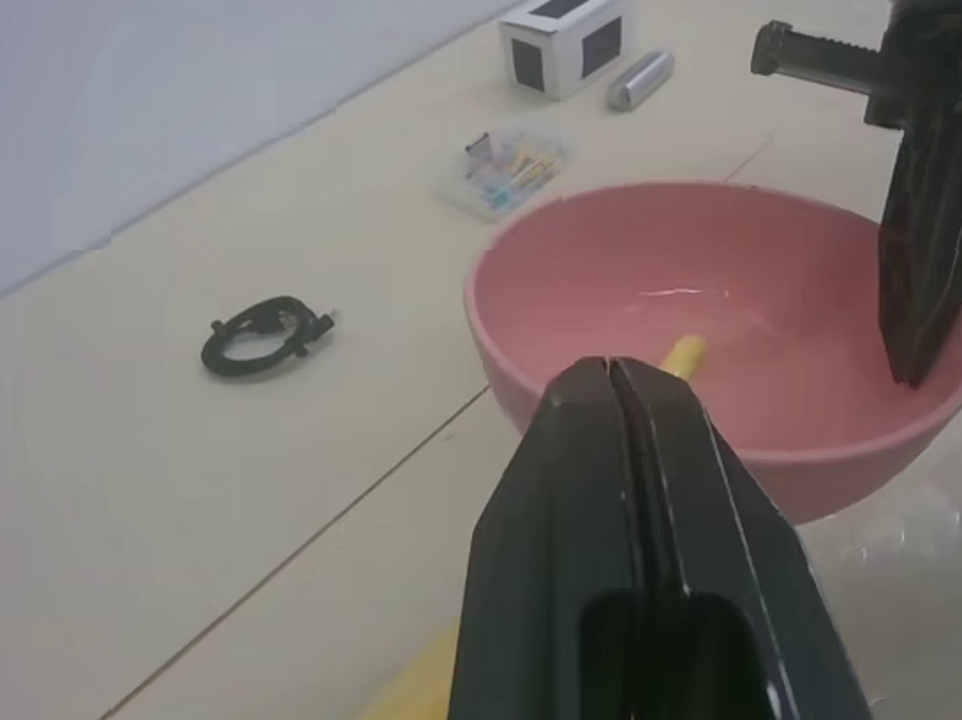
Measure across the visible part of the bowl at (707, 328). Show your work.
Actual size ≈ 13.0 cm
Opposite edges: (482, 255), (958, 411)
Size in pixels = √((958 - 482)² + (411 - 255)²) = 501 px
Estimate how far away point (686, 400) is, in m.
0.07
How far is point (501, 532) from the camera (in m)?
0.06
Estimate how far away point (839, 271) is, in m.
0.22
